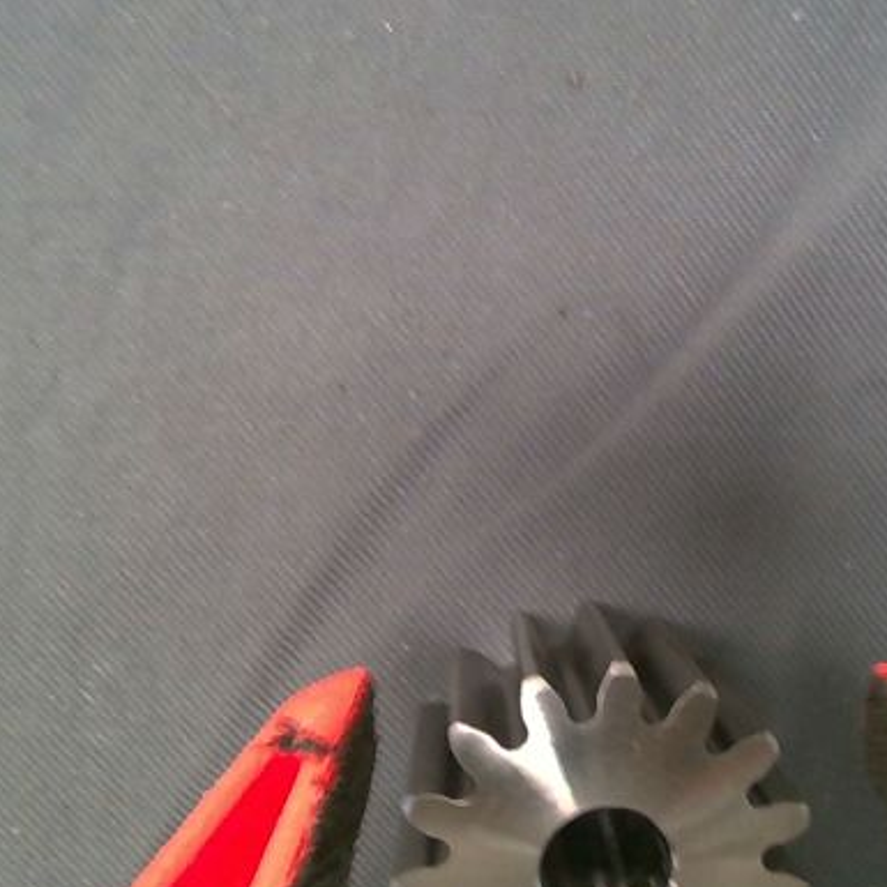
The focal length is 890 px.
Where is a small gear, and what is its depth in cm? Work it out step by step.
Location: (600, 878)
Opposite edges: (408, 816), (807, 816)
Apparent size = 807 - 408 = 399 px
Physical size ~ 4.7 cm
Distance = focal length * physical size / apparent size = 890 * 4.7 / 399 = 10.5 cm
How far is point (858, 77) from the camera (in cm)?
12.5
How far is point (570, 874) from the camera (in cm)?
10.8
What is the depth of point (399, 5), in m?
0.118
